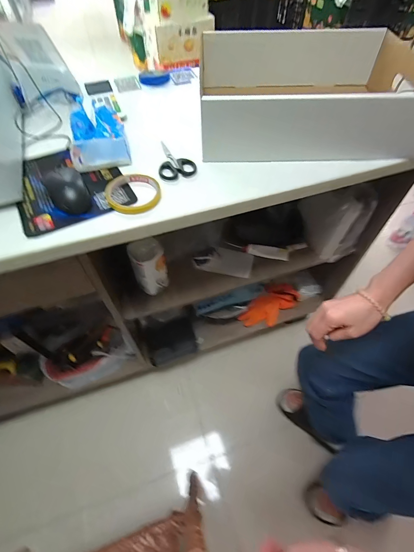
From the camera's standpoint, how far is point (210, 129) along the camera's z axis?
1.579 feet

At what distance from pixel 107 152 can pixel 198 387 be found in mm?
1091

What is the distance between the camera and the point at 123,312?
0.716 meters

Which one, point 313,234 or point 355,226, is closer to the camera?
point 355,226

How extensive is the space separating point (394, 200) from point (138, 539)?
0.897 metres

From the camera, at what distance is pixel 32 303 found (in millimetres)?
536

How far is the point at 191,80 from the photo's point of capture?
713mm

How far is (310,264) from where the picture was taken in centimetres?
83.6

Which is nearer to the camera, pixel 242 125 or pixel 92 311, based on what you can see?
pixel 242 125

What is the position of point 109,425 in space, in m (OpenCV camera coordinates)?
(-0.380, 0.581, 1.106)

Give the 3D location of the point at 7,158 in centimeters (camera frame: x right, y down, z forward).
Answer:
(-33.0, -19.5, 47.0)

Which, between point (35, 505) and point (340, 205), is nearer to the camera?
point (340, 205)

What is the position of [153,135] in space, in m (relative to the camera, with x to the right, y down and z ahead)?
(-0.141, -0.371, 0.752)

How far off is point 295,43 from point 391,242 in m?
1.053

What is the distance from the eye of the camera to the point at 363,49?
65.3cm

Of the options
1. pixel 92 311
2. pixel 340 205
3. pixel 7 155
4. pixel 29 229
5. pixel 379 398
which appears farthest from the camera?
pixel 92 311

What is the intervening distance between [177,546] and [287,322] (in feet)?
2.445

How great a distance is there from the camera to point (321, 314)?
17.55 inches

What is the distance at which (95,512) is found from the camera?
89.4 cm

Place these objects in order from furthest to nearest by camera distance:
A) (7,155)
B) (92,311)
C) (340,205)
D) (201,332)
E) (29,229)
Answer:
(201,332)
(92,311)
(340,205)
(7,155)
(29,229)

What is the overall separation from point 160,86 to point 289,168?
1.343ft

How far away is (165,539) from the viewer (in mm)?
508

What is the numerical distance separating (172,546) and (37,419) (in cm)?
72.7
